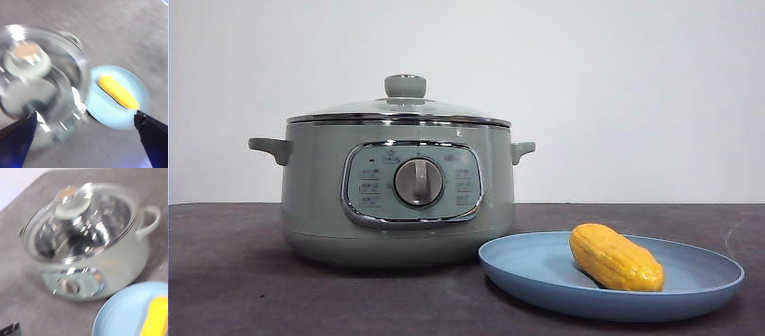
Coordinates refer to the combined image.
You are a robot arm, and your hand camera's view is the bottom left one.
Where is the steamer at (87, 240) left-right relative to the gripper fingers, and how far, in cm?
Close to 3.1 centimeters left.

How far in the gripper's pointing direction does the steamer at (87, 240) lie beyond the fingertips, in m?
0.428 meters more.

